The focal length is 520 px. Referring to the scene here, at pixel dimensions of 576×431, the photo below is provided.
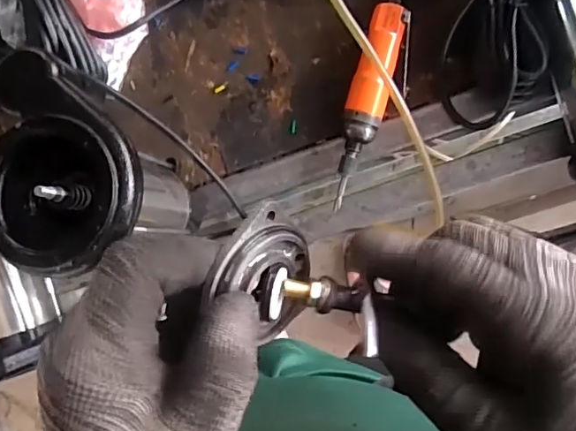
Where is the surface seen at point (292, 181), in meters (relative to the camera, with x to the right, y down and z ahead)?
(0.005, -0.039, 0.586)

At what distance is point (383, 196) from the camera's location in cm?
57.5

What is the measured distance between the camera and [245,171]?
59.1 cm

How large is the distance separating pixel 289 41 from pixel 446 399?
1.526ft

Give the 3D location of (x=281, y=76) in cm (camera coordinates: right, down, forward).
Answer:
(-0.8, -15.6, 58.5)

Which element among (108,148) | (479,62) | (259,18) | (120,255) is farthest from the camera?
(259,18)

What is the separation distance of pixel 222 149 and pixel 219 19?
147 millimetres

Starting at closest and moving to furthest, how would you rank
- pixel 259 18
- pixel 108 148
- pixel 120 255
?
pixel 120 255 < pixel 108 148 < pixel 259 18

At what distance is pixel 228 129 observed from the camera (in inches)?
23.40

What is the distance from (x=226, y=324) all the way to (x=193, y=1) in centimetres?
49.7

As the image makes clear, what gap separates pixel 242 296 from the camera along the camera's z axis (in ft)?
0.672

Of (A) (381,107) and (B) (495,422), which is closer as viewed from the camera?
(B) (495,422)

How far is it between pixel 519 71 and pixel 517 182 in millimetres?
930

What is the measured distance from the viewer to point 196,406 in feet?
0.614

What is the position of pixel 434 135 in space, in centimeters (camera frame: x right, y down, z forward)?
(15.5, -8.6, 56.0)

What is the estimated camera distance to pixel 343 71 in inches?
22.60

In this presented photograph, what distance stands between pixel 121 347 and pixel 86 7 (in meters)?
0.455

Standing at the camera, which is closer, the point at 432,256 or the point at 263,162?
the point at 432,256

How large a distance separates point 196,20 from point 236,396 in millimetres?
503

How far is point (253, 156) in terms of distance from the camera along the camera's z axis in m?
0.590

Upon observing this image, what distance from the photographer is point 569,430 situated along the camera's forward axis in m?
0.186

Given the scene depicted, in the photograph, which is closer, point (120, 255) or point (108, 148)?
point (120, 255)

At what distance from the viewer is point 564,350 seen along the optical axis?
0.183m
